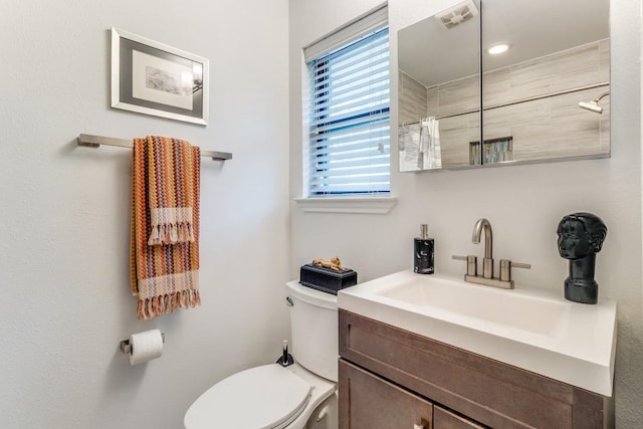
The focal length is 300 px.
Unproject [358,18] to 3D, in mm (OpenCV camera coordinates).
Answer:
(182, -972, 1473)

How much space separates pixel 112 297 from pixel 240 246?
0.59 metres

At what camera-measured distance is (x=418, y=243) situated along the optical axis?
1.17 metres

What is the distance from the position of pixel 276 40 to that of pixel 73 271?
155 centimetres

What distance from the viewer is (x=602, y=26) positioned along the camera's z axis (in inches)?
33.4

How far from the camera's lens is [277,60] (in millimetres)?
1771

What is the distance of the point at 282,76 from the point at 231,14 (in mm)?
404

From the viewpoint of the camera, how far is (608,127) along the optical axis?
840 mm

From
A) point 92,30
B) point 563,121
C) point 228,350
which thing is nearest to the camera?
point 563,121

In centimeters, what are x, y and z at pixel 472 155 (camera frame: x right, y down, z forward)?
(55, -21, 107)

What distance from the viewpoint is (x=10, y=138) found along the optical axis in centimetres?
98

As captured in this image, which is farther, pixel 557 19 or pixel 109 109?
pixel 109 109

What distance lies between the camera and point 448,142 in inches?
44.9

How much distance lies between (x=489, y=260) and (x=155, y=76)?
4.95 feet

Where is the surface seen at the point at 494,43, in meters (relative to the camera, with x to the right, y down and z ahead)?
(0.60, -0.60, 1.04)

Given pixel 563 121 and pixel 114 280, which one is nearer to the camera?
pixel 563 121

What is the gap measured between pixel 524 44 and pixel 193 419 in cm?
168

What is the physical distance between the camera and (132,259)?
1.17 meters

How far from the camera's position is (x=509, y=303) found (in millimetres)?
918

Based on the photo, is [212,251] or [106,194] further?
[212,251]

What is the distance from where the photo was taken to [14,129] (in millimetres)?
985

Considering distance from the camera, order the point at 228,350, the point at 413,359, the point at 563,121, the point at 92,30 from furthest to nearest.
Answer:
1. the point at 228,350
2. the point at 92,30
3. the point at 563,121
4. the point at 413,359

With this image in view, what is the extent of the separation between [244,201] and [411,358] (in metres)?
1.14
